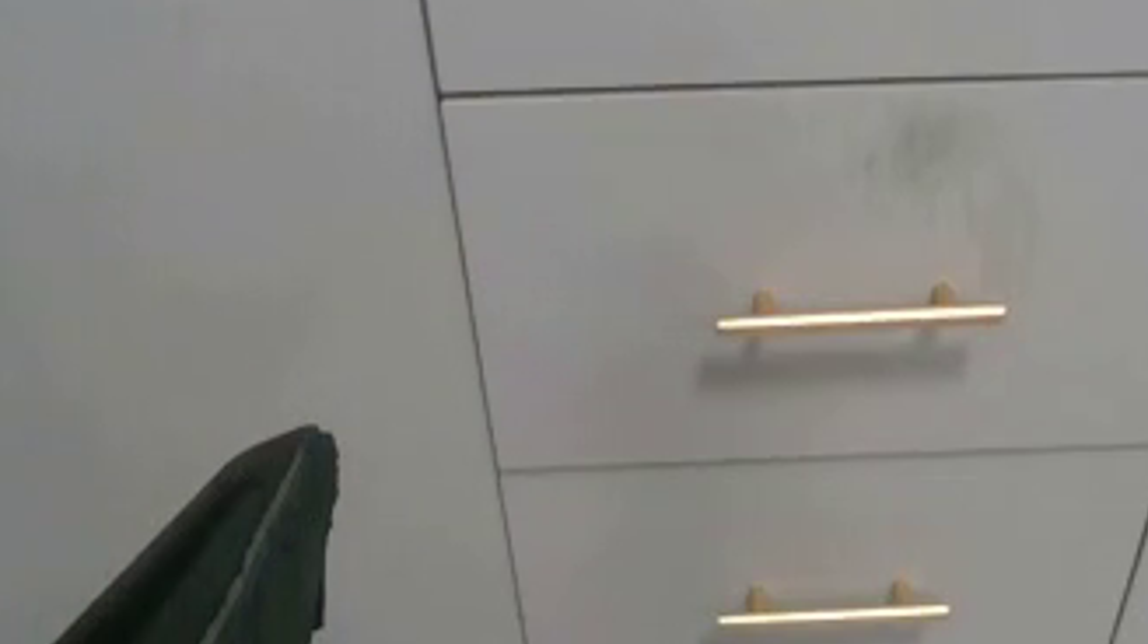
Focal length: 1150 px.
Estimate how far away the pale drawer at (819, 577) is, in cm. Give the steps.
Physical size ≈ 41.8 cm
Endpoints: (524, 592), (1132, 562)
Size in the image = √((1132 − 524)² + (592 − 562)²) = 609 px
Depth = focal length × physical size ÷ size in the image = 1150 × 41.8 ÷ 609 = 78.9 cm
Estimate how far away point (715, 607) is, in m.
0.796
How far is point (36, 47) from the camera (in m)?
0.524
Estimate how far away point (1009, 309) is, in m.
0.649
